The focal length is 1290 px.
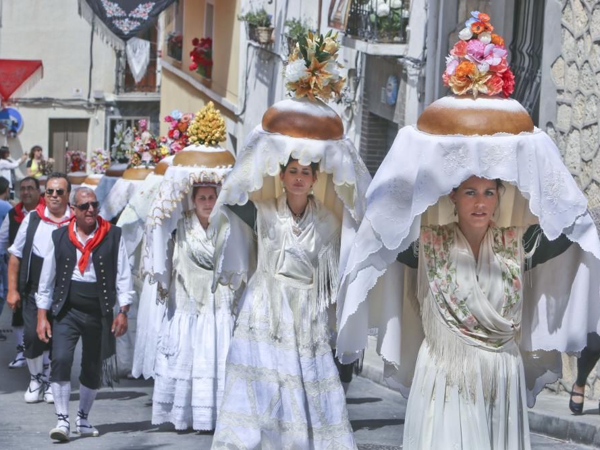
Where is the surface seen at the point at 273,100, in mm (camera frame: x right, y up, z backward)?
(-467, 2201, -22863)

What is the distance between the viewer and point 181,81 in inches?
1312

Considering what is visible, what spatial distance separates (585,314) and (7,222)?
841 cm

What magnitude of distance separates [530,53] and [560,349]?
7.95m

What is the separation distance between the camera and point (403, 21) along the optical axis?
15.8 metres

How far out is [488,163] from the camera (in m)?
5.26

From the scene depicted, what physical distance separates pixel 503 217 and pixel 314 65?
2214mm

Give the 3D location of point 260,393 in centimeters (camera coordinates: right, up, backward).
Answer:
(-23, -96, -730)

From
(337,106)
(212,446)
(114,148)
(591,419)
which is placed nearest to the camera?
(212,446)

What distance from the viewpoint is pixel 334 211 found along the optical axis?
7.59 metres

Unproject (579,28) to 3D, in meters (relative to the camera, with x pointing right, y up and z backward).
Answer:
(2.33, 1.64, -10.75)

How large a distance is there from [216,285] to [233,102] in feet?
65.3

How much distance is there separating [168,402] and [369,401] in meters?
1.92

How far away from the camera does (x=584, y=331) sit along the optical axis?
5460 mm

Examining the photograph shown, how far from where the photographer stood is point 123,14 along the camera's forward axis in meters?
21.2

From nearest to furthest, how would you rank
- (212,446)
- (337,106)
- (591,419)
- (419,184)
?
(419,184), (212,446), (591,419), (337,106)

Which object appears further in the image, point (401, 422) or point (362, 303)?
point (401, 422)

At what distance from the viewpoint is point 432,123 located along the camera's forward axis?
5.36m

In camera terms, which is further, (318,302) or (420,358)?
(318,302)

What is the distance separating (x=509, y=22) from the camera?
13.6 meters

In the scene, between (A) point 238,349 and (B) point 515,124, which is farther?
(A) point 238,349

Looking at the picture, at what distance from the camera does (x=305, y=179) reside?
7340mm

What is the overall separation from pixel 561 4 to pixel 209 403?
457 centimetres
